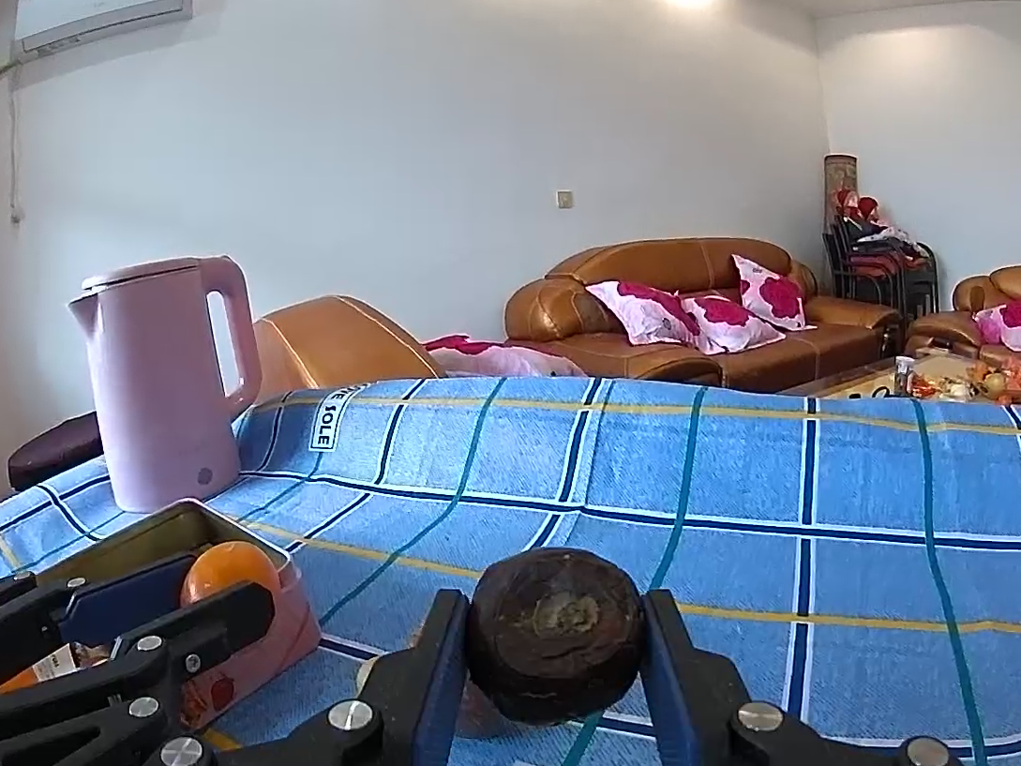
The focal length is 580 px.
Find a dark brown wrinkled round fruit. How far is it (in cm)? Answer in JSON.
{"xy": [554, 641], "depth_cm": 10.4}
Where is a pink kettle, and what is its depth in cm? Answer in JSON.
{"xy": [164, 409], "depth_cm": 41.5}
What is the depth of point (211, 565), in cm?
15.8
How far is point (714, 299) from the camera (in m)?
2.564
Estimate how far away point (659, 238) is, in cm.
300.8
